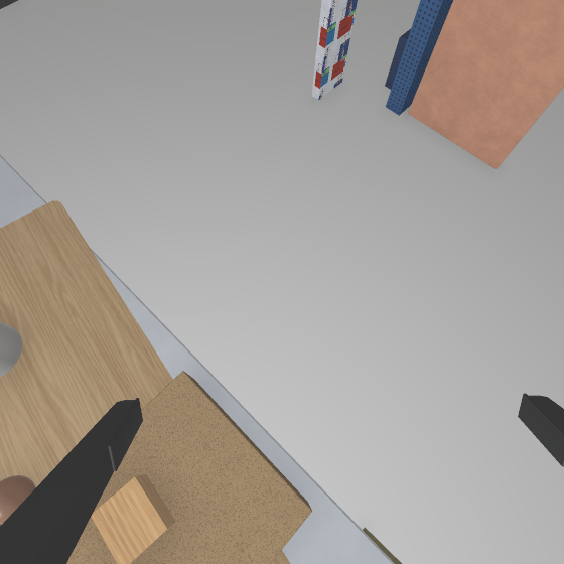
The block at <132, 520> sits 31 cm from the camera.
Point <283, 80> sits 182 cm from the camera.
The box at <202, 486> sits 35 cm from the camera.
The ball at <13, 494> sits 36 cm from the camera.
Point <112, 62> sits 185 cm from the camera.
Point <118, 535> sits 31 cm from the camera.
